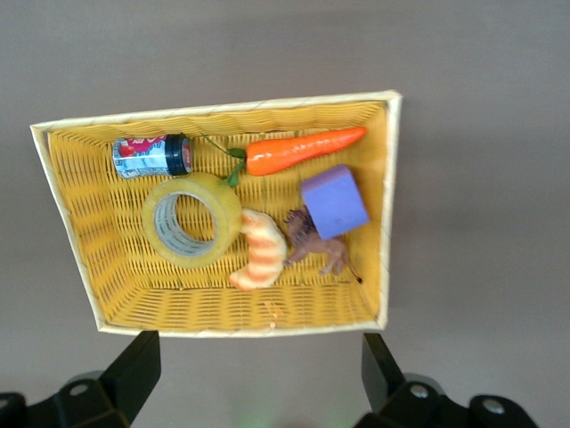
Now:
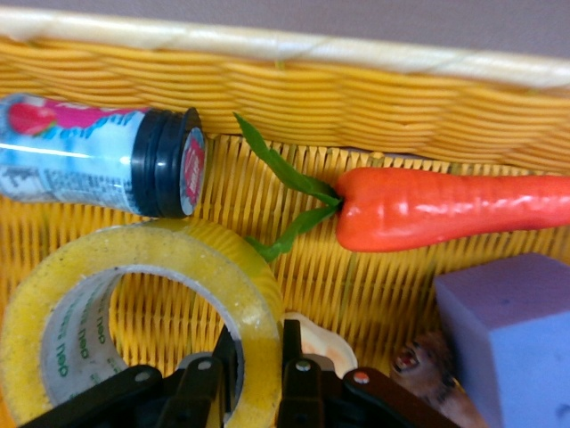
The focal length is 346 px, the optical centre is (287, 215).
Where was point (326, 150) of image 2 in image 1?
[240, 135]
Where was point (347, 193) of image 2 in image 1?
[247, 153]
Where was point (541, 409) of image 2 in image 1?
[330, 222]
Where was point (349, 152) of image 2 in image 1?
[250, 134]
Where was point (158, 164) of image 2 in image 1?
[174, 155]
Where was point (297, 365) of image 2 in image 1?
on the gripper
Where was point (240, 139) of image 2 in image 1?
[203, 137]
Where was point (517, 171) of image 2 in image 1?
[324, 129]
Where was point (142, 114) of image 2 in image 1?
[165, 138]
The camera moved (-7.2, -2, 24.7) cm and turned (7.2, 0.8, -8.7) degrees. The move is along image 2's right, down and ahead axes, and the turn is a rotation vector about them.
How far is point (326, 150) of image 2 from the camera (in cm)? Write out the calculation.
Match in image 1: (240, 135)
Lens distortion: small
Corrected for the turn = (240, 135) rotated by (-7.2, -0.8, 8.7) degrees = (245, 173)
Disparity in x = 245 - 326 = -81 px
Pixels from centre = 245 - 287 = -42 px
Depth = (focal length * move right - pixels from centre * move ahead) / disparity = (346 * (-7.2) - (-42) * 24.7) / (-81) = (-2491.2 - (-1037.4)) / (-81) = -1453.8 / (-81) = 17.9 cm
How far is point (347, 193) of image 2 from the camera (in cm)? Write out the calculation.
Match in image 1: (247, 153)
Lens distortion: small
Corrected for the turn = (247, 153) rotated by (-7.2, -0.8, 8.7) degrees = (249, 191)
Disparity in x = 249 - 347 = -98 px
Pixels from centre = 249 - 287 = -38 px
Depth = (focal length * move right - pixels from centre * move ahead) / disparity = (346 * (-7.2) - (-38) * 24.7) / (-98) = (-2491.2 - (-938.6)) / (-98) = -1552.6 / (-98) = 15.8 cm
